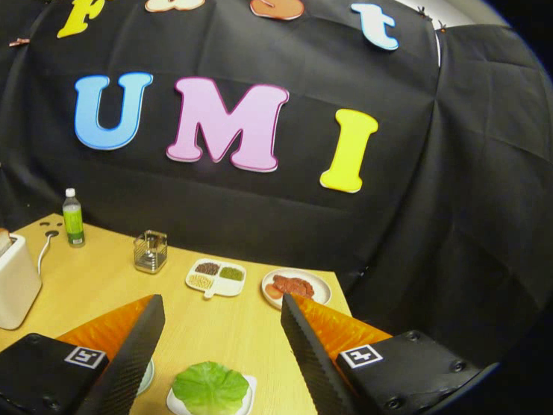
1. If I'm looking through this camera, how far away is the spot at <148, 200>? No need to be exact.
30 in
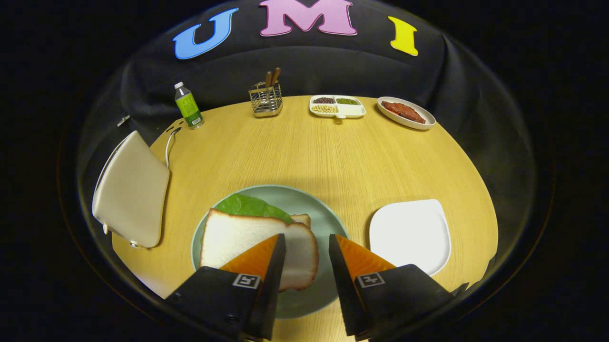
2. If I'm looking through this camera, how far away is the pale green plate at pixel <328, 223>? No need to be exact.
7 in
